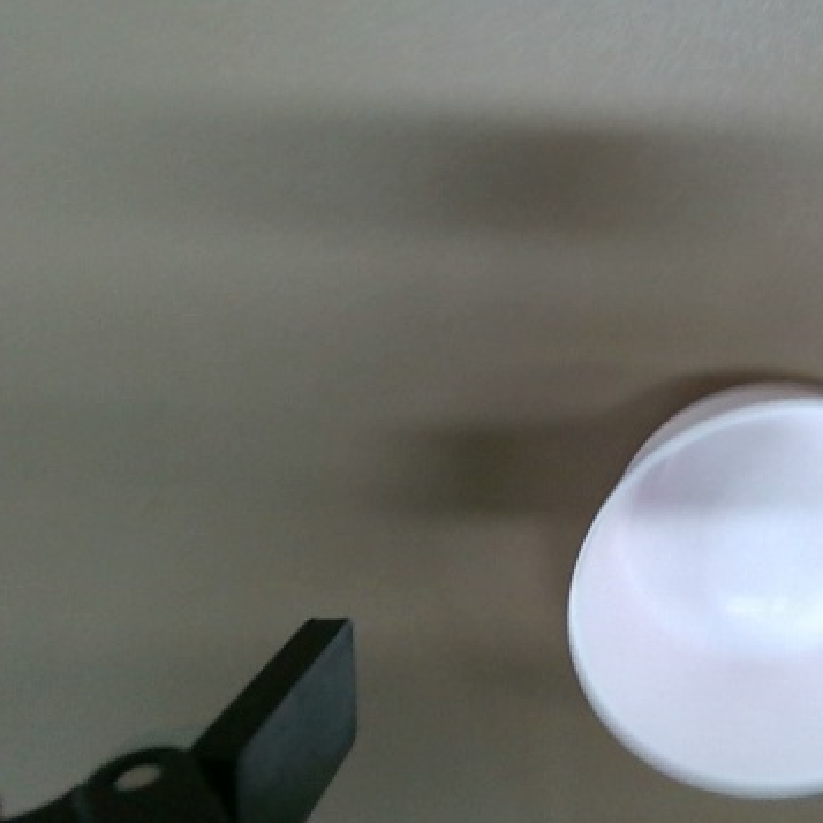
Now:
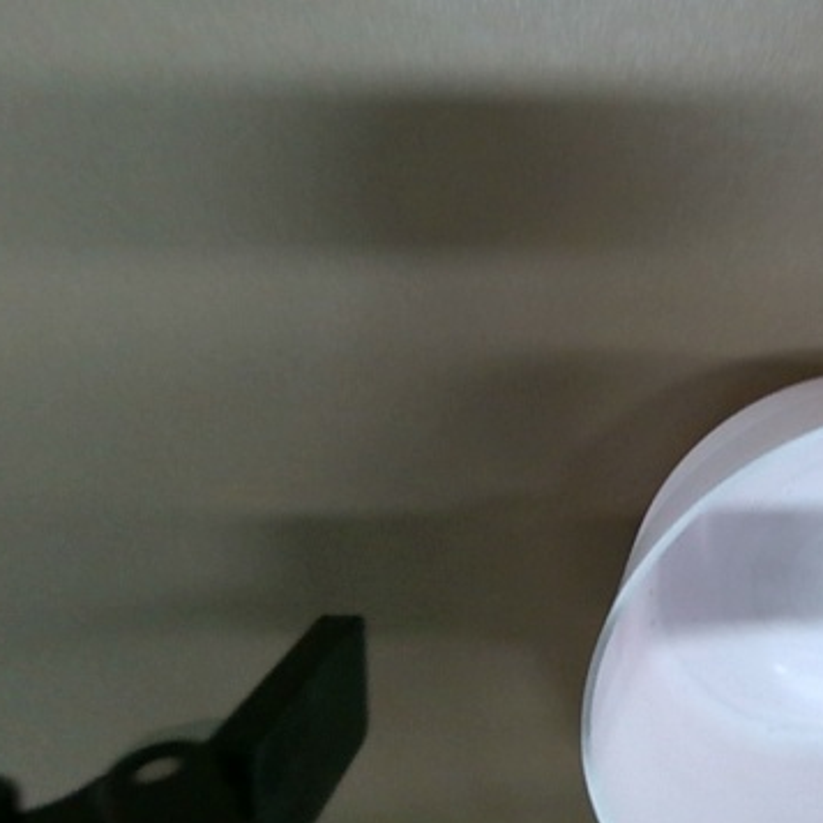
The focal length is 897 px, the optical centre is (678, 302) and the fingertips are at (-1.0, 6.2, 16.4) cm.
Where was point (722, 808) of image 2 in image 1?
[669, 678]
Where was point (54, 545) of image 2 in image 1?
[235, 448]
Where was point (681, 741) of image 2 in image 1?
[642, 630]
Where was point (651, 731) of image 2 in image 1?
[620, 619]
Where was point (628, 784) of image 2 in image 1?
[601, 645]
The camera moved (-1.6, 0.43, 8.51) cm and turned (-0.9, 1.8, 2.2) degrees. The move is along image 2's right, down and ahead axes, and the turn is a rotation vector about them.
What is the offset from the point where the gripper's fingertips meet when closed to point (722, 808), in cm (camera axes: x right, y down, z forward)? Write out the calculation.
Same point in image 1: (669, 678)
Lens distortion: small
Corrected for the turn = (669, 678) rotated by (0.9, -1.8, -2.2) degrees = (655, 662)
Disparity in y = 662 − 808 = -146 px
Pixels from centre = 662 − 302 = 360 px
Depth = (focal length × move down − pixels from centre × move ahead) / disparity = (897 × 0.43 − 360 × 8.51) / (-146) = (385.71 − 3063.6) / (-146) = -2677.89 / (-146) = 18.3 cm
Right of the camera = (x − centre x) × depth / focal length = (722 − 678) × 18.3 / 897 = 0.9 cm
Down from the camera = (y − centre y) × depth / focal length = (808 − 302) × 18.3 / 897 = 10.3 cm
From the fingertips = (right, down, depth) − fingertips = (0.9, 10.3, 18.3) − (-1.0, 6.2, 16.4) = (1.9, 4.1, 1.9) cm
Between the fingers? no
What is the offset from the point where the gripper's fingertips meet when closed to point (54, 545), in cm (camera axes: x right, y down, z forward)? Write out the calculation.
Same point in image 1: (235, 448)
Lens distortion: small
Corrected for the turn = (235, 448) rotated by (0.9, -1.8, -2.2) degrees = (206, 453)
Disparity in x = 206 − 54 = 152 px
Pixels from centre = 206 − 678 = -472 px
Depth = (focal length × move right − pixels from centre × move ahead) / disparity = (897 × (-1.6) − (-472) × 8.51) / 152 = (-1435.2 − (-4016.72)) / 152 = 2581.52 / 152 = 17.0 cm
Right of the camera ≈ -12.0 cm
Down from the camera ≈ 4.7 cm
From the fingertips = (right, down, depth) − fingertips = (-12.0, 4.7, 17.0) − (-1.0, 6.2, 16.4) = (-11.0, -1.5, 0.6) cm
Between the fingers? no
